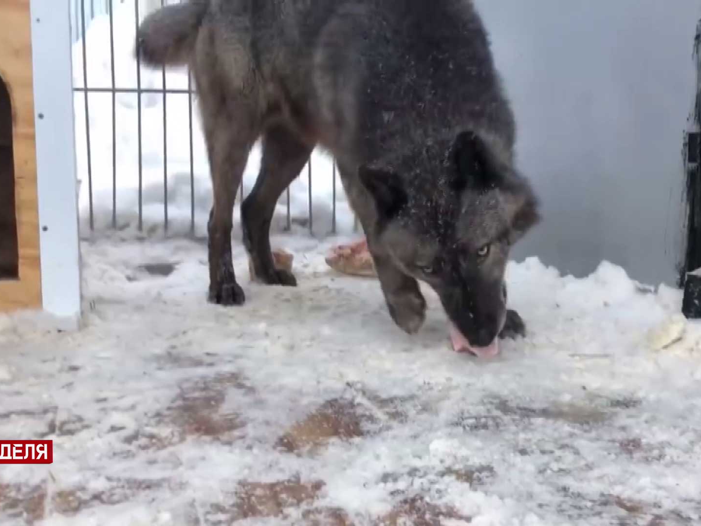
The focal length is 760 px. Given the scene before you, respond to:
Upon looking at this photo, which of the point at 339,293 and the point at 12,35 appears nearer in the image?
the point at 12,35

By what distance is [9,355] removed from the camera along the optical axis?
153cm

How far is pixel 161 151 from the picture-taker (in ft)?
13.1

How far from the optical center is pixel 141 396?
1292 mm

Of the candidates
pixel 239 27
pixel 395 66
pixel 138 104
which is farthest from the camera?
pixel 138 104

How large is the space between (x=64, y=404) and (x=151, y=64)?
1526mm

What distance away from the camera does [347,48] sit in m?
1.81

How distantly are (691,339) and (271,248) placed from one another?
1795mm

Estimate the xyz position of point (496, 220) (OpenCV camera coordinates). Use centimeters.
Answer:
(29, -8, 148)

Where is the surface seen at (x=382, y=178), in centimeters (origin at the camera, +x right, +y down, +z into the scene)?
(6, -17, 148)

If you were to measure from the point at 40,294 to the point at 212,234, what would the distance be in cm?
63

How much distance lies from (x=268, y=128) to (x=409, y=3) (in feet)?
2.50

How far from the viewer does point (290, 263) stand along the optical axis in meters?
2.71

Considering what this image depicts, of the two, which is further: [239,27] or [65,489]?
[239,27]

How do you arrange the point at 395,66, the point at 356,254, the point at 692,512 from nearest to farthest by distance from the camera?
the point at 692,512
the point at 395,66
the point at 356,254

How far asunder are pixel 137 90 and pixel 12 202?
1.19 m

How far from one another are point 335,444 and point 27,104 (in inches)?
44.0

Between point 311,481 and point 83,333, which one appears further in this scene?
point 83,333

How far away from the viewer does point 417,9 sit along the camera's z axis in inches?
68.9

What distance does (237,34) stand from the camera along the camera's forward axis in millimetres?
2151

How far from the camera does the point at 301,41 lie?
2.01m

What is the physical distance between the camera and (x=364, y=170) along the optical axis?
1473 mm

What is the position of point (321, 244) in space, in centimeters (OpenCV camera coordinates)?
(-13, -8, 334)
